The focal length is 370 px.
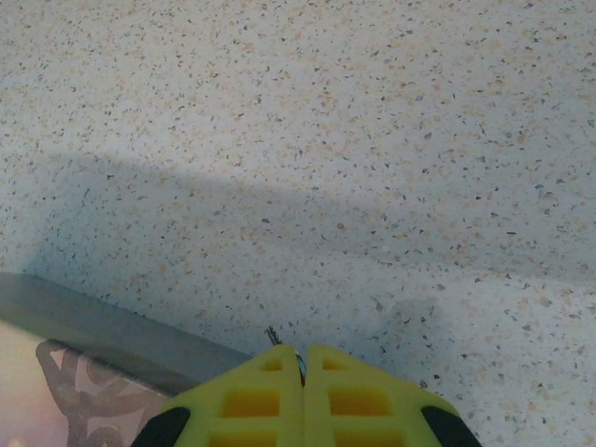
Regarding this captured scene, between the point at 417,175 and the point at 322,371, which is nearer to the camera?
the point at 322,371

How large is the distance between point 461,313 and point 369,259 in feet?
0.150

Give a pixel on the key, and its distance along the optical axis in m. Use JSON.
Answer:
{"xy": [273, 335], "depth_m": 0.178}

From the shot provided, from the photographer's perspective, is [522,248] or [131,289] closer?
[522,248]

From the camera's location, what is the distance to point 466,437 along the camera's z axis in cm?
5.5

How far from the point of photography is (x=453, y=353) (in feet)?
0.512

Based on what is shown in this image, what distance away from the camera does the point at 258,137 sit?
0.684 feet

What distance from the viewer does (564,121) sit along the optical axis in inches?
6.56

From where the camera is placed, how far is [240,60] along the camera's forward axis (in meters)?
0.225

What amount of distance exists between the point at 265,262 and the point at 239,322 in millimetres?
33

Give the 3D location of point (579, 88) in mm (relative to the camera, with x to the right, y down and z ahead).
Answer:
(128, -61, 168)

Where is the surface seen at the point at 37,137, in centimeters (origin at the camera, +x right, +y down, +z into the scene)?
(-18.2, -6.0, 25.8)

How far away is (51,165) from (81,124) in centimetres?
3.4

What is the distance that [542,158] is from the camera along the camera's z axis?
0.542ft

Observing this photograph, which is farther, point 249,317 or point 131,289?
point 131,289

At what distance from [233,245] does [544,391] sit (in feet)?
0.495

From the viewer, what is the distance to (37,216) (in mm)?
240

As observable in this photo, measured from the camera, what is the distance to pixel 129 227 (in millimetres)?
218

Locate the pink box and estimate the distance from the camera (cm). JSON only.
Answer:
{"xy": [69, 396], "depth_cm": 11.1}
